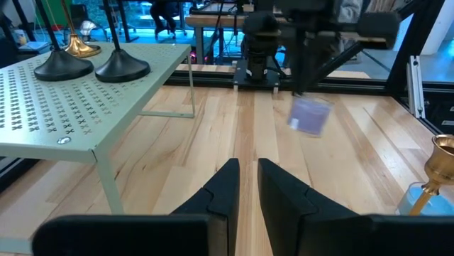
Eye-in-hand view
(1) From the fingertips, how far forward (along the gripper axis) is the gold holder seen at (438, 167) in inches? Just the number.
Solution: 2.1
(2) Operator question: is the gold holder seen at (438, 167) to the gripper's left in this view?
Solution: No.
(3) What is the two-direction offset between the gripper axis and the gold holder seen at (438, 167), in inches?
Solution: right by 5.8 / down by 1.1
